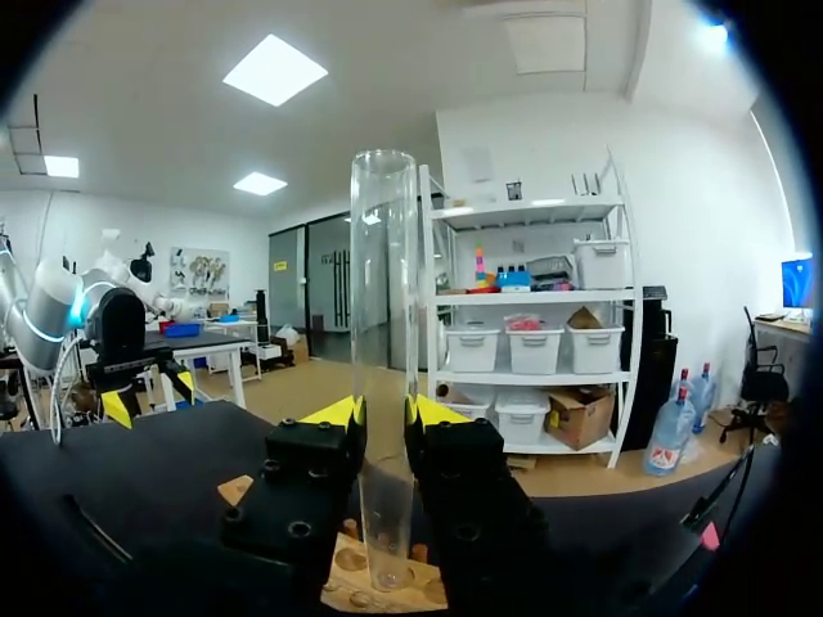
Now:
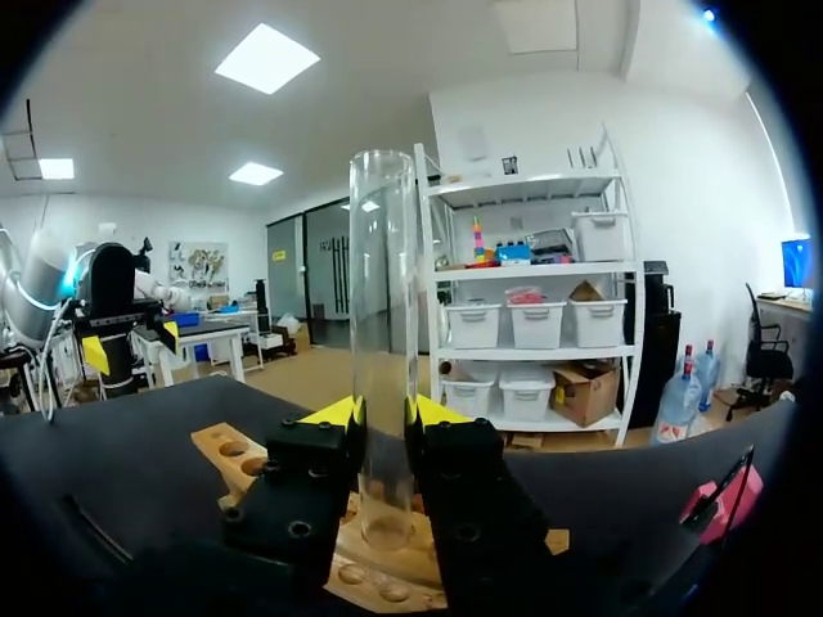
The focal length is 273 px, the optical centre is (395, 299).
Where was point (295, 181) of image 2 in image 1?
[298, 193]
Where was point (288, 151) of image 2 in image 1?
[293, 162]
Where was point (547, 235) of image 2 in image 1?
[548, 262]
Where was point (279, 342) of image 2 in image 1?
[278, 353]
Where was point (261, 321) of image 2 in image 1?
[260, 332]
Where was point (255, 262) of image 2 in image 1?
[256, 272]
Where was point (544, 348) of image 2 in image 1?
[541, 374]
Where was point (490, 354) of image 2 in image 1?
[487, 378]
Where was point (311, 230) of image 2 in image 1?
[313, 242]
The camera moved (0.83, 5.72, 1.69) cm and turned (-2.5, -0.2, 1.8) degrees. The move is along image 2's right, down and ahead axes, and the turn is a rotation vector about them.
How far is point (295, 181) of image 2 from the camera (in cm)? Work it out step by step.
In image 1: (298, 193)
Lens distortion: too large to triangulate
Depth ≈ 411.5 cm
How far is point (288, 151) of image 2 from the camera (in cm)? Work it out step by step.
In image 1: (293, 162)
Lens distortion: too large to triangulate
Depth ≈ 300.6 cm
